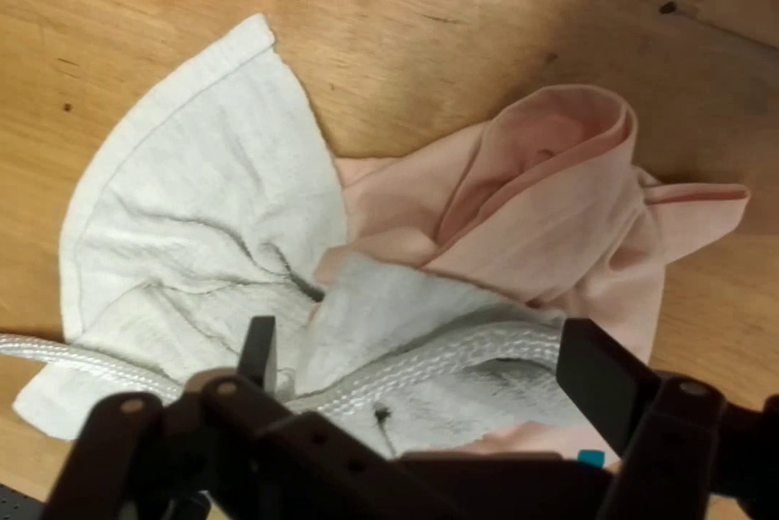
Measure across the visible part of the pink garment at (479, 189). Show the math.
Real size ≈ 16.8 cm
Edge pixels: (354, 159), (704, 244)
Size in the image = √((704 − 354)² + (244 − 159)²) = 360 px
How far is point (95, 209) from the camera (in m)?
0.31
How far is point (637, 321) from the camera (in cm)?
23.6
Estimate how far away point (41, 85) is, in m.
0.29
